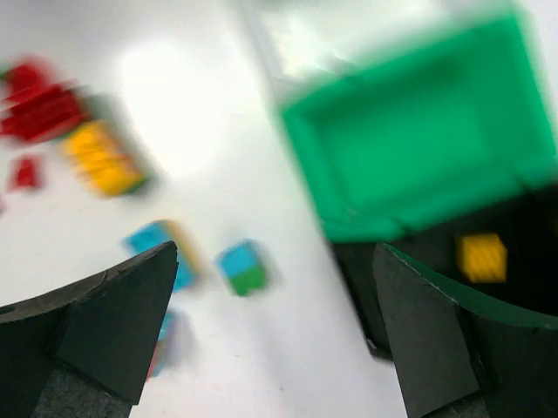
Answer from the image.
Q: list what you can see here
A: Toy building bricks in red, yellow, blue and green, a green bin, a black bin, a whitish bin, and dark gripper fingers on a white surface.
Q: How far off is the black bin near <427, 239> from whoever took this picture?
A: 318 millimetres
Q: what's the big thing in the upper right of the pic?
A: a green bin
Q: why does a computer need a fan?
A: It moves air over hot parts like the processor so they don't overheat.
Q: Give me the direct distance from the black bin near <427, 239> to the yellow brick near <483, 258>.
A: 51 millimetres
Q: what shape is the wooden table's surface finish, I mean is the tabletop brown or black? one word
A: White
